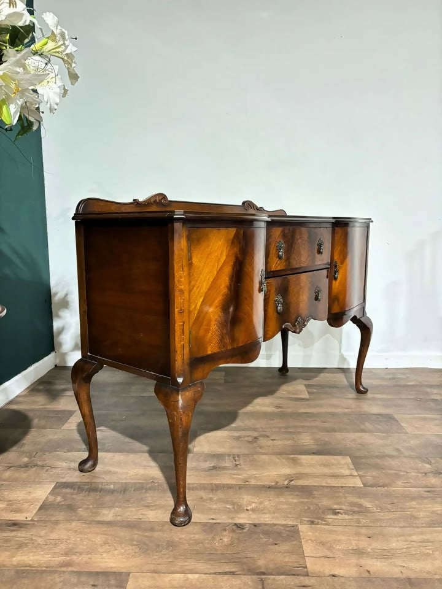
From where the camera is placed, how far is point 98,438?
1.77 metres

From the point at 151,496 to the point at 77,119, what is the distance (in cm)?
209

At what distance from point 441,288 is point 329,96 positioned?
1334mm

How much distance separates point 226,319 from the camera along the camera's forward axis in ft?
4.27

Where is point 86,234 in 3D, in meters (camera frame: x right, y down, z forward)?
(-0.44, -0.19, 1.41)

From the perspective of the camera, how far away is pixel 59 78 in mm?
939

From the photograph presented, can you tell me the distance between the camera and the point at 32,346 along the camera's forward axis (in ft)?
7.89

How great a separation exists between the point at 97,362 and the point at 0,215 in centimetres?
111

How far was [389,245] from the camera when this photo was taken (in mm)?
2619

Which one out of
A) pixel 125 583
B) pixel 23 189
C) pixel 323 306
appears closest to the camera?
pixel 125 583

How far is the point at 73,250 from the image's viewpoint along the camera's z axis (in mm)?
2625

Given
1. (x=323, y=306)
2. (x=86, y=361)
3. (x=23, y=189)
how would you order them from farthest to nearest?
1. (x=23, y=189)
2. (x=323, y=306)
3. (x=86, y=361)

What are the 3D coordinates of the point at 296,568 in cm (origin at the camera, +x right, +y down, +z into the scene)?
(19, 70, 110)

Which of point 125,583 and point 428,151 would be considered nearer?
point 125,583

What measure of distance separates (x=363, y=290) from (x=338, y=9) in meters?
1.59

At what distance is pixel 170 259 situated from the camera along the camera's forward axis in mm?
1150

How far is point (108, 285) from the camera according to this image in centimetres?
137

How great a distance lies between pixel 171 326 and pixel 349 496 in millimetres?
819

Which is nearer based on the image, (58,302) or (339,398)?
(339,398)

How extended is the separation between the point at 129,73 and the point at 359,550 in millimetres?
2505

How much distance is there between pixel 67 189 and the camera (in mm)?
2572

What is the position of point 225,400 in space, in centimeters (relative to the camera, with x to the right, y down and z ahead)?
(2, 53, 216)

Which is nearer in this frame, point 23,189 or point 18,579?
point 18,579
